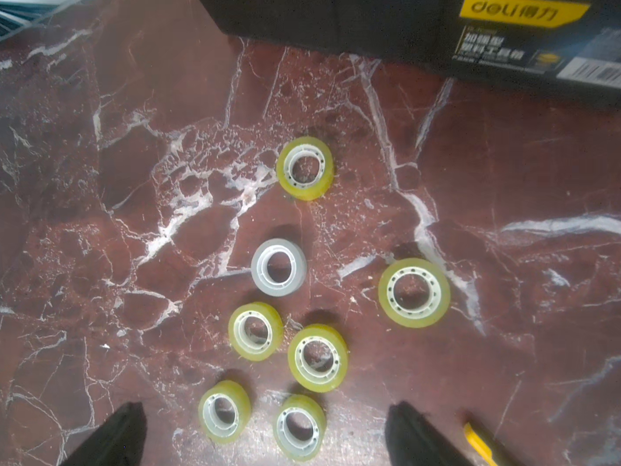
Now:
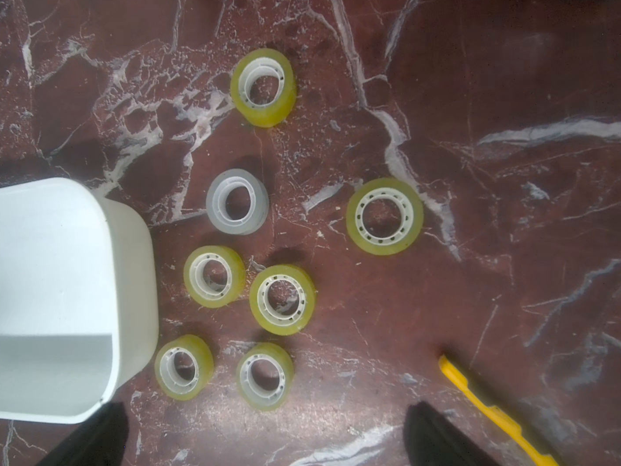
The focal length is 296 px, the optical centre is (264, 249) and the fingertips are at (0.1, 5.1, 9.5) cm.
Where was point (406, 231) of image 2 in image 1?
[434, 307]
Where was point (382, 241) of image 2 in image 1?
[412, 314]
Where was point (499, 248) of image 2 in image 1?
[522, 327]
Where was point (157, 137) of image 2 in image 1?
[207, 201]
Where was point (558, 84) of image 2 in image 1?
[577, 183]
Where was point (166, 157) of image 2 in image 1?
[215, 219]
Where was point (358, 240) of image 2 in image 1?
[388, 310]
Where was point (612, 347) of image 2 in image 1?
out of view
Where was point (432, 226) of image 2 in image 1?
[458, 301]
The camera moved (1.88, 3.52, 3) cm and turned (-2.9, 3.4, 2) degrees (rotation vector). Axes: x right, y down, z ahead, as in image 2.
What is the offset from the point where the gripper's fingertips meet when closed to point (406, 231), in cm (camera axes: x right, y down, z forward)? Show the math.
Match in image 1: (434, 307)
Lens distortion: small, but non-square pixels can throw off triangulation
Depth by eye ≈ 19.4 cm
Right of the camera = (x - centre x) × depth / focal length = (406 - 264) × 19.4 / 296 = 9.3 cm
Down from the camera = (y - centre y) × depth / focal length = (231 - 249) × 19.4 / 296 = -1.2 cm
From the fingertips = (right, down, depth) - fingertips = (9.3, -1.2, 19.4) - (0.1, 5.1, 9.5) = (9.2, -6.3, 9.9) cm
Between the fingers? no
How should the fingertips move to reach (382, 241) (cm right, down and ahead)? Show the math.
Match in image 1: (412, 314)
Lens distortion: small, but non-square pixels can throw off triangulation
Depth by eye ≈ 20.2 cm
Right of the camera = (x - centre x) × depth / focal length = (382 - 264) × 20.2 / 296 = 8.1 cm
Down from the camera = (y - centre y) × depth / focal length = (241 - 249) × 20.2 / 296 = -0.5 cm
From the fingertips = (right, down, depth) - fingertips = (8.1, -0.5, 20.2) - (0.1, 5.1, 9.5) = (8.0, -5.6, 10.7) cm
Between the fingers? no
